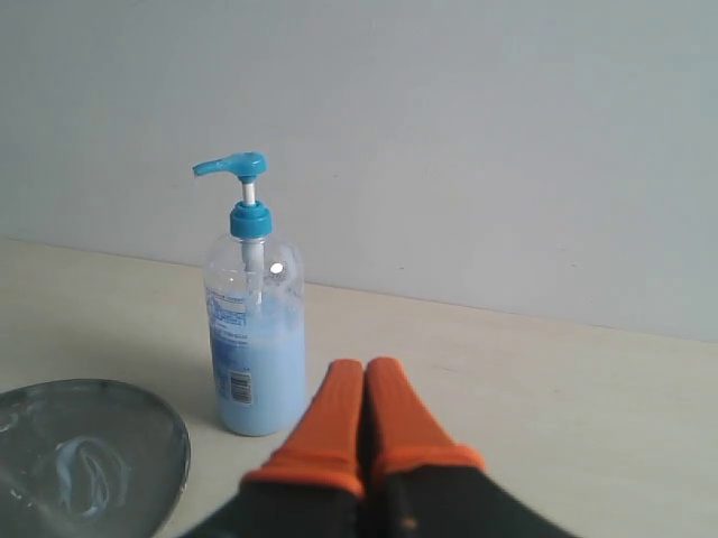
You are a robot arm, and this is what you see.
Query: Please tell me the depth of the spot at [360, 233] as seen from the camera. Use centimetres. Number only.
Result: 73.8
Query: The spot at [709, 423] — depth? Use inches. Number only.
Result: 21.8
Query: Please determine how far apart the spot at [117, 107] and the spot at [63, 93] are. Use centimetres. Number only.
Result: 8.2
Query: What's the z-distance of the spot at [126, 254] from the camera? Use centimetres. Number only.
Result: 86.4
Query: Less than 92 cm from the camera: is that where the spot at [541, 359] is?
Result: yes
